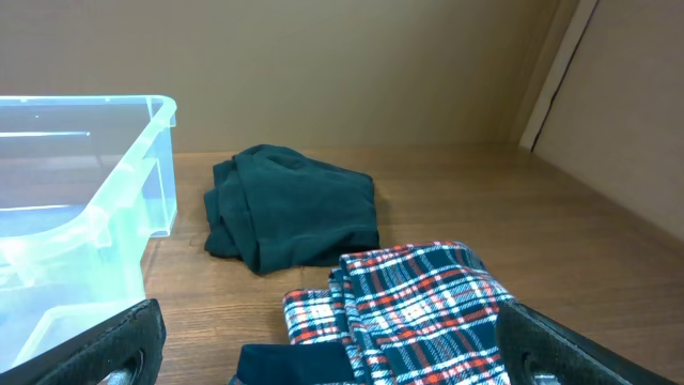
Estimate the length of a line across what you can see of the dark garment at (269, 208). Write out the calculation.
True size ≈ 19.2 cm
Opposite edges: (207, 215), (373, 197)
Size in the image = √((373 − 207)² + (215 − 197)²) = 167 px
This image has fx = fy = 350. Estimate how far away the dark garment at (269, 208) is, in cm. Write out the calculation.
Distance = focal length × true size / size in the image = 350 × 19.2 / 167 = 40.2 cm
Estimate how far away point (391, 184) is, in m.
0.529
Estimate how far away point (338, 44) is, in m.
0.553
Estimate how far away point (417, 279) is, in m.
0.295
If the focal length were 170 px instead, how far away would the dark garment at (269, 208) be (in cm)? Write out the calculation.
Distance = focal length × true size / size in the image = 170 × 19.2 / 167 = 19.5 cm
